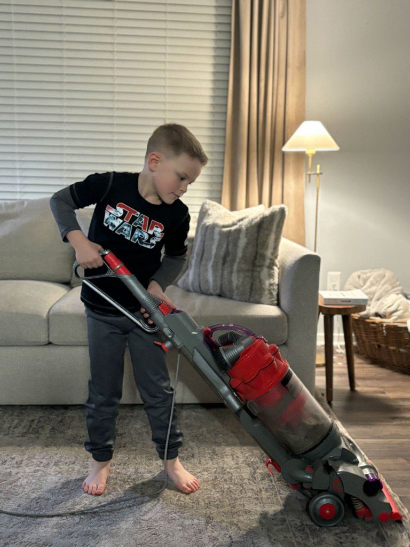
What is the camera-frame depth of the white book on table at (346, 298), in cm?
270.5
